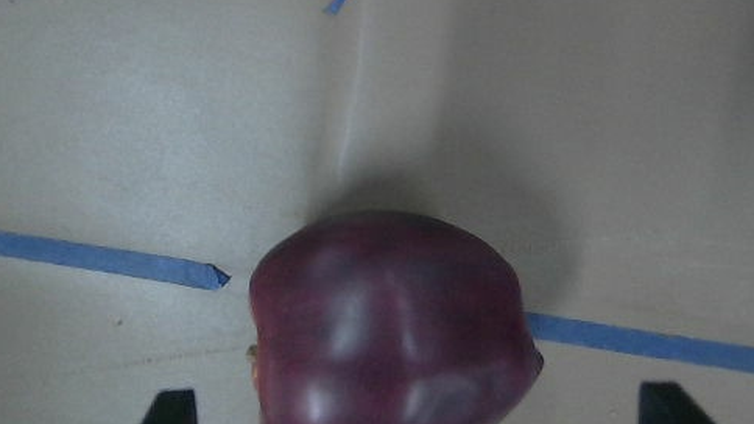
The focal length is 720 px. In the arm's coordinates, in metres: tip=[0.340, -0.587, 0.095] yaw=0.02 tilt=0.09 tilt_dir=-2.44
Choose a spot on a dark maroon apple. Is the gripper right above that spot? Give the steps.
Dark maroon apple: pixel (388, 353)
Where the gripper would land: (412, 336)
Gap right in the picture ≈ -0.006 m
Gap up in the picture ≈ -0.004 m
Picture right, in the arm's axes = (cos(yaw), sin(yaw)) = (cos(0.02), sin(0.02)) = (1.000, 0.020)
Picture up, in the arm's axes = (-sin(yaw), cos(yaw)) = (-0.020, 1.000)
Move = gap right × picture right + gap up × picture up = -0.006 × (1.000, 0.020) + (-0.004) × (-0.020, 1.000) = (-0.006, -0.004) m
Target = tip + move = (0.340, -0.587) + (-0.006, -0.004) = (0.334, -0.591) m
Length of the move = √((-0.006)² + (-0.004)²) = 0.007 m
Lined up (within 0.02 m)? 0.007 < 0.02, so yes
